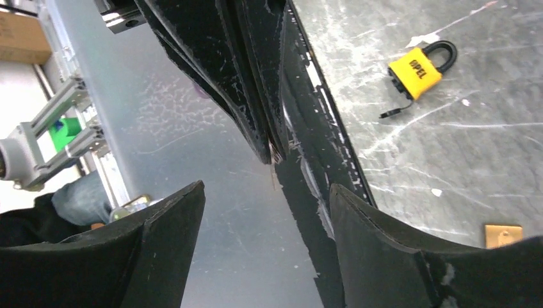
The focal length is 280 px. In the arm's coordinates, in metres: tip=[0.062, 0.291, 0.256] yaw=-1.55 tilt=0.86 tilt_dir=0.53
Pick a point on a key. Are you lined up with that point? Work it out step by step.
Key: at (275, 151)
Going straight down, the gripper lands at: (367, 142)
Error right in the image ≈ 0.007 m (measured in the arm's xy plane; from this camera angle, the point appears left of the landing spot)
Error up in the image ≈ 0.020 m (measured in the arm's xy plane; from this camera angle, the point appears below the landing spot)
Image right, in the arm's axes = (cos(yaw), sin(yaw)) = (cos(-1.55), sin(-1.55)) = (0.021, -1.000)
Image up, in the arm's axes = (-sin(yaw), cos(yaw)) = (1.000, 0.021)
Move = error right · image right + error up · image up = 0.007 · (0.021, -1.000) + 0.020 · (1.000, 0.021) = (0.020, -0.007) m
Target = tip + move = (0.062, 0.291) + (0.020, -0.007) = (0.082, 0.284) m
Distance to move = √(0.020² + (-0.007)²) = 0.021 m
Lined up (within 0.02 m)? 0.021 ≥ 0.02, so no
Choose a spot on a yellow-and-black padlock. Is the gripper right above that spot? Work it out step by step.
Yellow-and-black padlock: at (416, 72)
Going straight down, the gripper lands at: (367, 142)
Error right in the image ≈ 0.054 m
Error up in the image ≈ 0.081 m
Image right, in the arm's axes = (cos(yaw), sin(yaw)) = (cos(-1.55), sin(-1.55)) = (0.021, -1.000)
Image up, in the arm's axes = (-sin(yaw), cos(yaw)) = (1.000, 0.021)
Move = error right · image right + error up · image up = 0.054 · (0.021, -1.000) + 0.081 · (1.000, 0.021) = (0.082, -0.052) m
Target = tip + move = (0.062, 0.291) + (0.082, -0.052) = (0.144, 0.239) m
Distance to move = √(0.082² + (-0.052)²) = 0.097 m
Lined up (within 0.02 m)? 0.097 ≥ 0.02, so no
